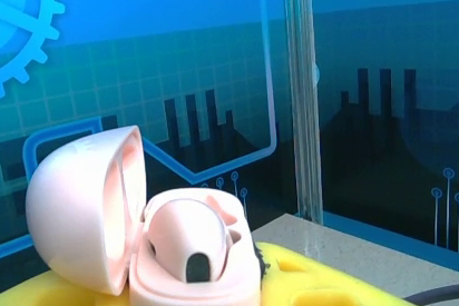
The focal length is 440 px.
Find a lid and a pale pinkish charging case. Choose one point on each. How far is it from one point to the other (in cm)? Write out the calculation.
Lid: at (87, 188), depth ≈ 6.4 cm
Pale pinkish charging case: at (90, 216), depth ≈ 6.2 cm
Difference across the image ≈ 0.4 cm
Depth difference = 6.4 − 6.2 = 0.2 cm
Distance = √(difference across the image² + depth difference²) = √(0.4² + 0.2²) = 0.4 cm
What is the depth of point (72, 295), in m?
0.07
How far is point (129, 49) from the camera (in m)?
0.66
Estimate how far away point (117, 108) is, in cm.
65.6
